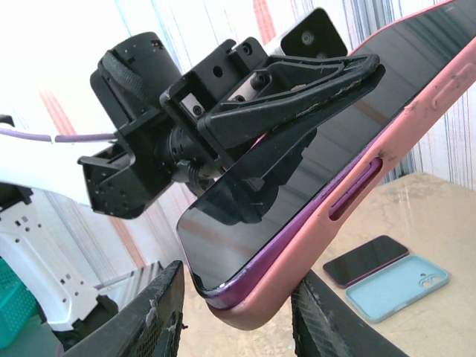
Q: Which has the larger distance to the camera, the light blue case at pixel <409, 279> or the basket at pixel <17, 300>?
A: the basket
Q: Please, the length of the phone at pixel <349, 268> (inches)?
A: 5.7 inches
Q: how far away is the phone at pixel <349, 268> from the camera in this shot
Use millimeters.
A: 536 millimeters
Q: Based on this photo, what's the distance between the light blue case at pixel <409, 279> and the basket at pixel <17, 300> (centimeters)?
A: 87.2 centimeters
